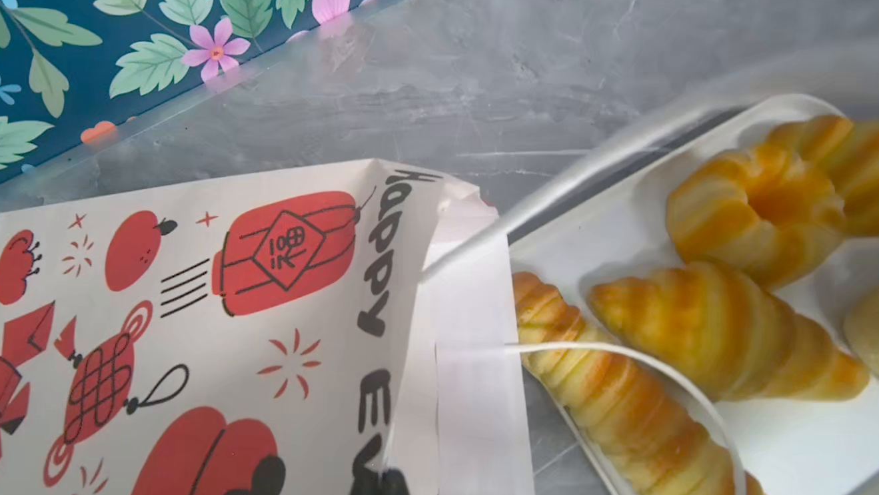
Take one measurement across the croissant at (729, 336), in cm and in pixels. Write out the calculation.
Real size ≈ 6.4 cm
Opposite edges: (697, 385), (760, 289)
Size in the image = sqrt((760 - 697)^2 + (385 - 289)^2) = 115 px
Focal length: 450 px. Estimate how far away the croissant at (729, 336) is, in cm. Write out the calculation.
Distance from the camera = focal length * real size / size in the image = 450 * 6.4 / 115 = 25.0 cm
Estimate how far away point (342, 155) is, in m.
0.375
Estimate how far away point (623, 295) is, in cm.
27.9
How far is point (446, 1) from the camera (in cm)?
43.6
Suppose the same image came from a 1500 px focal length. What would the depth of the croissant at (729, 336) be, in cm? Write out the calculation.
Distance from the camera = focal length * real size / size in the image = 1500 * 6.4 / 115 = 83.5 cm
